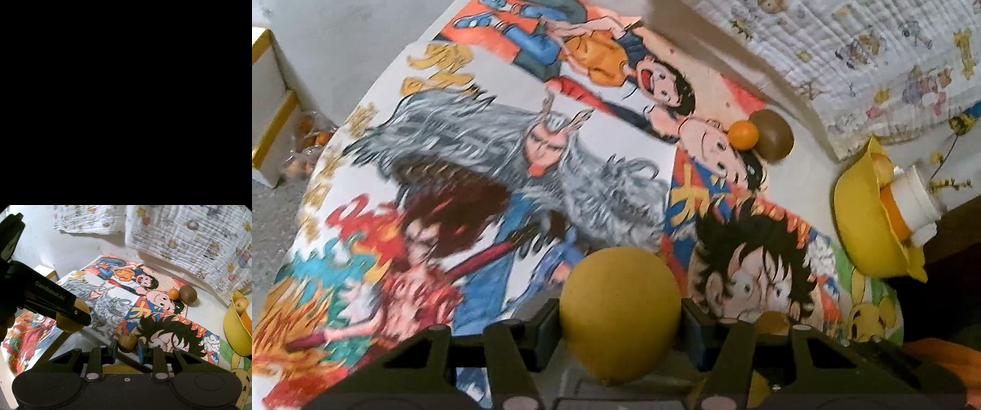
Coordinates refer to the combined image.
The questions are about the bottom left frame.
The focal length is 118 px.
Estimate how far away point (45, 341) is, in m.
0.22
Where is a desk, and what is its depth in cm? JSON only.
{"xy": [205, 307], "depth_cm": 33.2}
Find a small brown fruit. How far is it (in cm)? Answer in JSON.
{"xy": [127, 342], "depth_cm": 12.7}
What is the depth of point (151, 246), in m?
0.31
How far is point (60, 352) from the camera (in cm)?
20.9
